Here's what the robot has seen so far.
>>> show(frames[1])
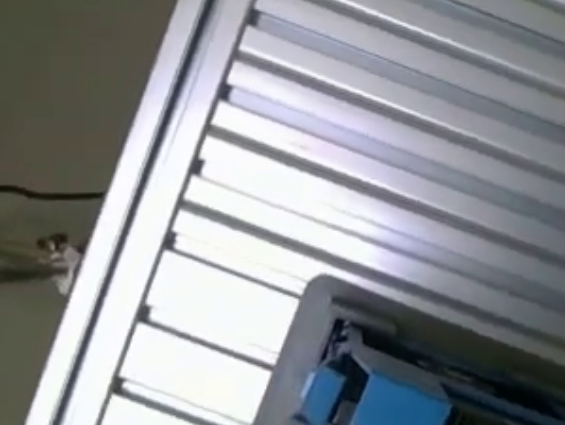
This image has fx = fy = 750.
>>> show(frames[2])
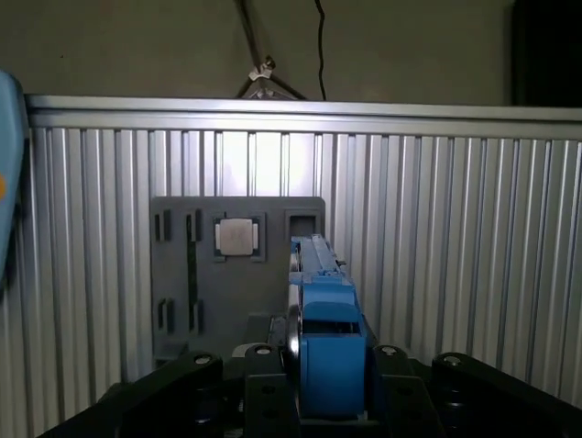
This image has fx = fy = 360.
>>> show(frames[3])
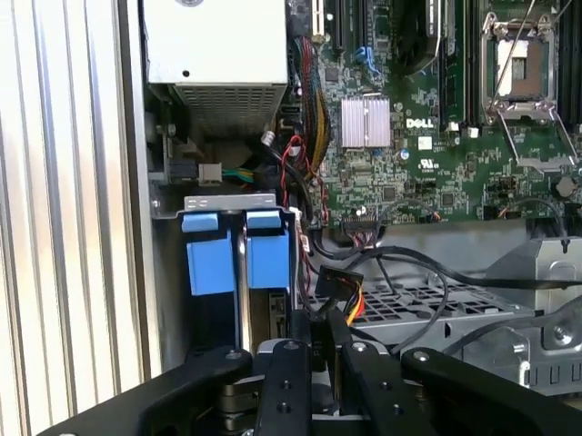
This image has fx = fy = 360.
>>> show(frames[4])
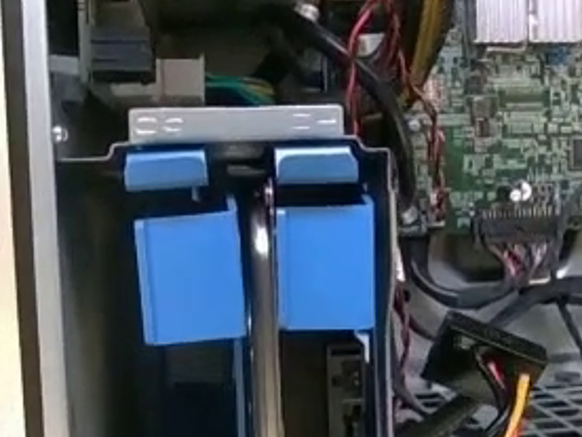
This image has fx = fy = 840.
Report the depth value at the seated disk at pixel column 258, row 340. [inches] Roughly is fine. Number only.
7

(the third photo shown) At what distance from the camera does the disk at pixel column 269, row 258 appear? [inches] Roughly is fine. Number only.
7

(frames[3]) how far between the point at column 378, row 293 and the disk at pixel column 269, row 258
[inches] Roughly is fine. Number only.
7

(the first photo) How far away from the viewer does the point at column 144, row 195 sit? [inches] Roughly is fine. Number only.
15

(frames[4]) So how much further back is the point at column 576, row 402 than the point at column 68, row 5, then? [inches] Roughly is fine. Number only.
4

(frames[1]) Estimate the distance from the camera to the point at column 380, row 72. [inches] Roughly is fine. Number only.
15

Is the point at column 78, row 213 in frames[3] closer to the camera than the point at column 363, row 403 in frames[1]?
no

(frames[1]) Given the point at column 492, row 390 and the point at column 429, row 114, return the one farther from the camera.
point at column 429, row 114

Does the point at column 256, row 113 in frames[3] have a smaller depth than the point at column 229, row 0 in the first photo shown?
yes

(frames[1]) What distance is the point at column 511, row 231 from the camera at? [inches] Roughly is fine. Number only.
15

